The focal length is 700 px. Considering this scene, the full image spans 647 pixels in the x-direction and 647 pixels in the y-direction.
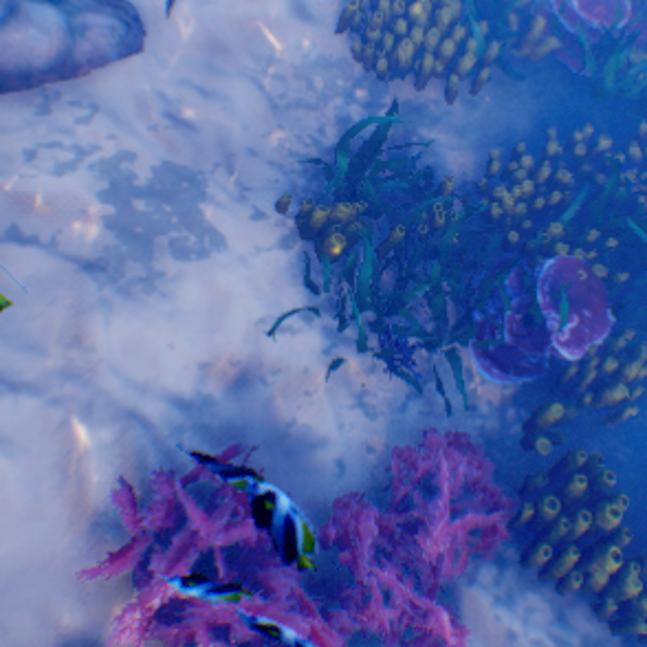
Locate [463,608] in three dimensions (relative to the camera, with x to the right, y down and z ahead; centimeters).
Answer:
(119, 230, 628)

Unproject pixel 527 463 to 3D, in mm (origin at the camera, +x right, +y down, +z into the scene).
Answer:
(2007, 1305, 7052)

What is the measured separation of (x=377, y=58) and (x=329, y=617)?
18.8ft

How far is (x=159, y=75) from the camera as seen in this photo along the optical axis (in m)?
7.08

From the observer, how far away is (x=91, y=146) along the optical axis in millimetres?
6604

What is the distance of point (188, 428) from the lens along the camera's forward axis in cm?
615

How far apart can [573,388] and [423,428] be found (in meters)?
1.64

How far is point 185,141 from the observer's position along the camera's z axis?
703 centimetres

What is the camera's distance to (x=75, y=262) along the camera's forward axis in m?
6.25

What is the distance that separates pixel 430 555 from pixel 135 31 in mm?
5656

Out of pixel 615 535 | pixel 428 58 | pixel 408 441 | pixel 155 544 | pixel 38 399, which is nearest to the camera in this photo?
pixel 155 544

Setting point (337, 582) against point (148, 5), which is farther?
point (148, 5)

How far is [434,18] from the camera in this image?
7.84 metres

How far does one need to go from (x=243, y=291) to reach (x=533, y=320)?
2883 millimetres

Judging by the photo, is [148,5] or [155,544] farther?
[148,5]

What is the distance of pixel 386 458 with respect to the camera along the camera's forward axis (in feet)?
22.0

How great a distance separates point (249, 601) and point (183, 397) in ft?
5.50

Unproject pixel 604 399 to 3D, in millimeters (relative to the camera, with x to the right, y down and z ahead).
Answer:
(2822, 719, 7058)

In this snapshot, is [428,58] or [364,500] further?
[428,58]

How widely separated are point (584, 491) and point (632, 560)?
25.1 inches

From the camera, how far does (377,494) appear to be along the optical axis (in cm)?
654

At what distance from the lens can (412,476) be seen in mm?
6446

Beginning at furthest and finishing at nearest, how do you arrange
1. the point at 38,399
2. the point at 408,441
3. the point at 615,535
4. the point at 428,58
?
the point at 428,58 > the point at 408,441 > the point at 615,535 > the point at 38,399
